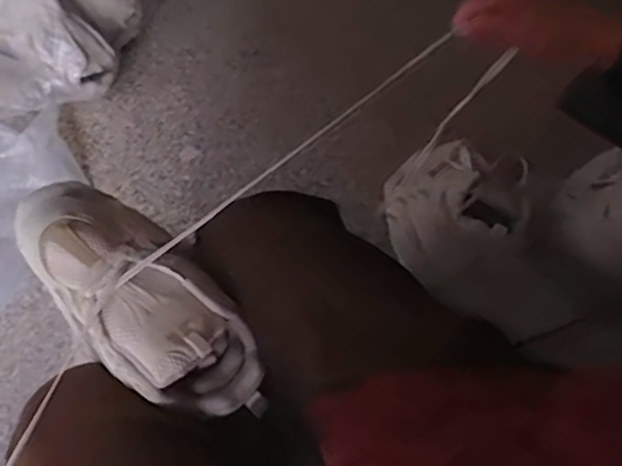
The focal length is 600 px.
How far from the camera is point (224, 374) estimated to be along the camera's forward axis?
508mm

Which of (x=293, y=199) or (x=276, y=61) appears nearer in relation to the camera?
(x=293, y=199)

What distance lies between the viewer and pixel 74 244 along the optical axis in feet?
1.566

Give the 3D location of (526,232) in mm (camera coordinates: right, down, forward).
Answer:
(257, -1, 756)

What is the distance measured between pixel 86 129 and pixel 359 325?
80.5cm

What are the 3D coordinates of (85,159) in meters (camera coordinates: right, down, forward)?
(-0.410, -0.134, 1.064)

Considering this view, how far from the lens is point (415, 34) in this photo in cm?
142.3

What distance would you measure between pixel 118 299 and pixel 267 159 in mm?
631

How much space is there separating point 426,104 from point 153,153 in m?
0.489

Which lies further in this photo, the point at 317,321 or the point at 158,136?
the point at 158,136

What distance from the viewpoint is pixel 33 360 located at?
2.942 ft

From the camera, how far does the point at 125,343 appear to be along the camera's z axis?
0.445m

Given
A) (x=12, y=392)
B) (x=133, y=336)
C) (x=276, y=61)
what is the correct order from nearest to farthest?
1. (x=133, y=336)
2. (x=12, y=392)
3. (x=276, y=61)

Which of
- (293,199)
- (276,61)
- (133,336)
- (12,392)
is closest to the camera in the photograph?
(133,336)

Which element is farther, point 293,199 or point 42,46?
point 42,46

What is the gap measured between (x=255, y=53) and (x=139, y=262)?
788mm

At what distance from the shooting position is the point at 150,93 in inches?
44.89

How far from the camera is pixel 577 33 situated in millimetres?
465

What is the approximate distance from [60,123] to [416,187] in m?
0.678

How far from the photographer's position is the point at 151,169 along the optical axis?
1.052 meters

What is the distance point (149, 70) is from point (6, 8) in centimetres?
28.1

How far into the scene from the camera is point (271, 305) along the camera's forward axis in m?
0.494

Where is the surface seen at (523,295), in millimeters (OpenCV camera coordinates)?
(252, 74, 753)
